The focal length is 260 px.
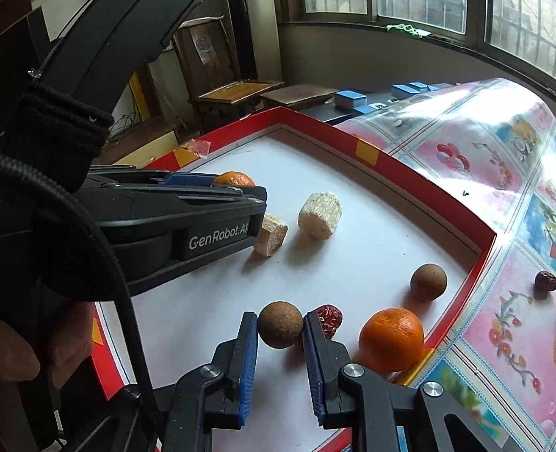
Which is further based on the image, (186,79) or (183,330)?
(186,79)

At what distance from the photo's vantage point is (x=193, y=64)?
1318mm

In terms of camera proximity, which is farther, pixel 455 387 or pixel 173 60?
pixel 173 60

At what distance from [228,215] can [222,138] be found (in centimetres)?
21.0

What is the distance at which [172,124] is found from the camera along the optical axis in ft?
5.08

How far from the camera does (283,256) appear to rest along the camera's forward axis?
0.18 m

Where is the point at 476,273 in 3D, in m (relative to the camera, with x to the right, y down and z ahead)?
(0.132, 0.027, 0.134)

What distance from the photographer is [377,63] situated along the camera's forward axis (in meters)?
1.20

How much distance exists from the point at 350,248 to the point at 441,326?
82 mm

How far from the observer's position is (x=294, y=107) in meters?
1.18

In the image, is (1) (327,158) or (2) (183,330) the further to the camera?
(1) (327,158)

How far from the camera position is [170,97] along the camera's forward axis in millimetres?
1611

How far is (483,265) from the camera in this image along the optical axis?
13.0 centimetres

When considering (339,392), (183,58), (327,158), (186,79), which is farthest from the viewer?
(186,79)

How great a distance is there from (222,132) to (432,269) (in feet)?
0.76

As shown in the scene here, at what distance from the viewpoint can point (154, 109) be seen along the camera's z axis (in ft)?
5.39

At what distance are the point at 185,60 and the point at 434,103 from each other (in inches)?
59.21

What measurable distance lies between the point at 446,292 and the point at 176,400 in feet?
0.56

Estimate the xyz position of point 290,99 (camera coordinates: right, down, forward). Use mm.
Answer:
(63, -632, 1196)

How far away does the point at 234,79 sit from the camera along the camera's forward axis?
62.58 inches

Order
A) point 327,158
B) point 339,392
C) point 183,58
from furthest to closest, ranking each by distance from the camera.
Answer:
point 183,58 → point 327,158 → point 339,392

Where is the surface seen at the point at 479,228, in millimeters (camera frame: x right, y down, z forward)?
(156, -3, 158)

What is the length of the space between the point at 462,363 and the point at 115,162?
1.72 meters
